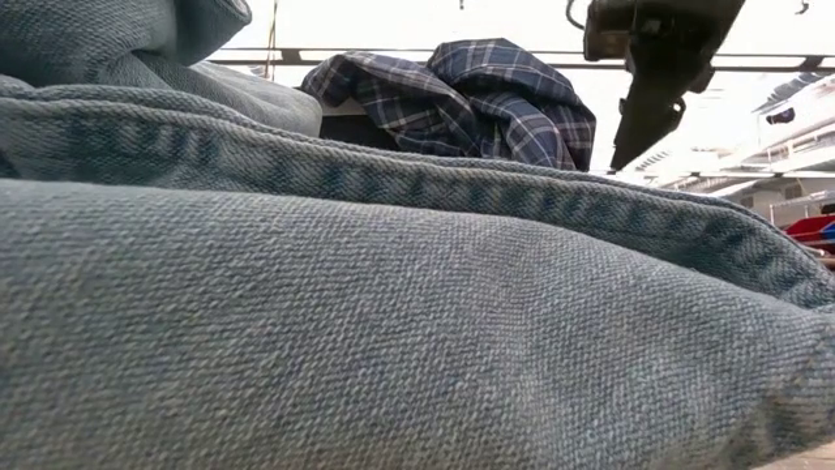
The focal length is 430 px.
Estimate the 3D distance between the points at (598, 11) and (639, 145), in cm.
12.5
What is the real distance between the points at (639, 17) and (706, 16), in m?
0.042
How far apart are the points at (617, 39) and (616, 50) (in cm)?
1.7
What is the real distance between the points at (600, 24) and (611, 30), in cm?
1.1
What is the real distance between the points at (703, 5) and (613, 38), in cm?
10.3
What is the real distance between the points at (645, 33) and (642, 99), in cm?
6.7
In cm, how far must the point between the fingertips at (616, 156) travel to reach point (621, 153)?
3.3
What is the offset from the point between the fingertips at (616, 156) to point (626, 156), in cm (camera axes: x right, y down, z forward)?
2.1, -0.5, 2.5
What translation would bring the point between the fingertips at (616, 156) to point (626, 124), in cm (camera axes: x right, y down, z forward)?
-0.8, -1.9, -3.5
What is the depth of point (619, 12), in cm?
35.6
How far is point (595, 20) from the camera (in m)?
0.376
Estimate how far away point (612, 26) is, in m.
0.370
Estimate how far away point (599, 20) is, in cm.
37.3
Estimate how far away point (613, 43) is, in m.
0.389
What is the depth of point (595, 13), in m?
0.370
